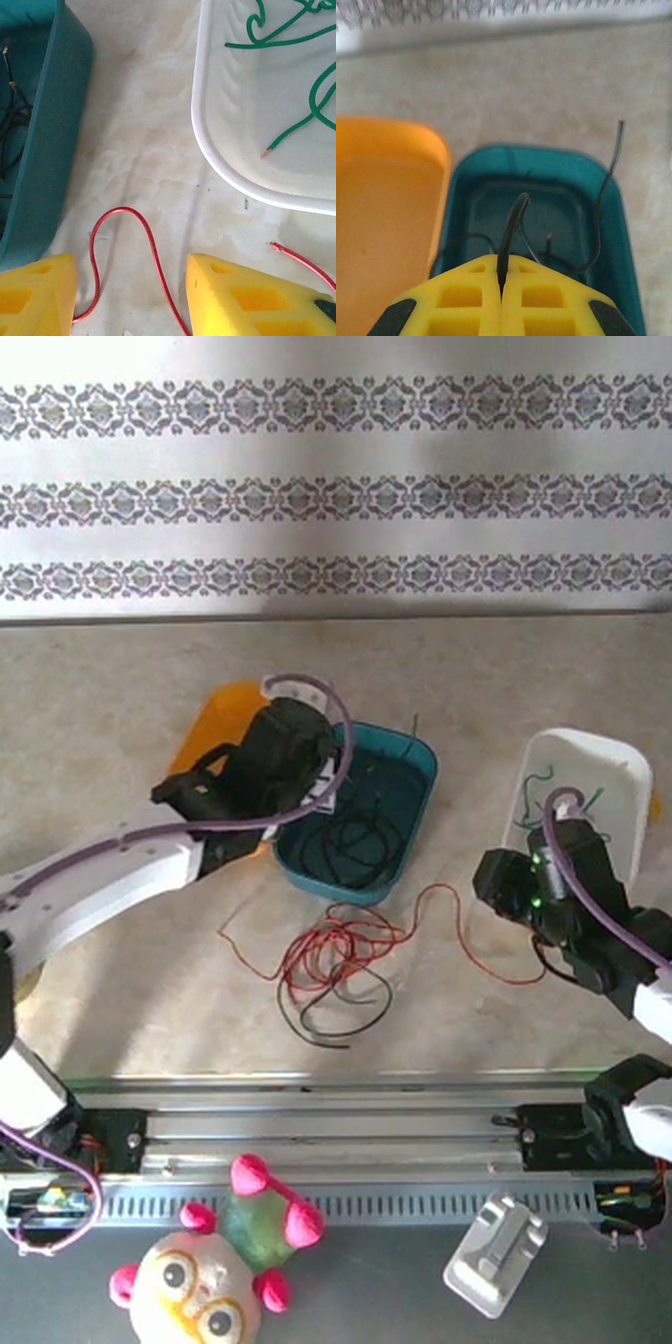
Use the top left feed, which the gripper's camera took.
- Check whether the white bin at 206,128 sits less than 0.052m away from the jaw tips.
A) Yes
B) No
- B) No
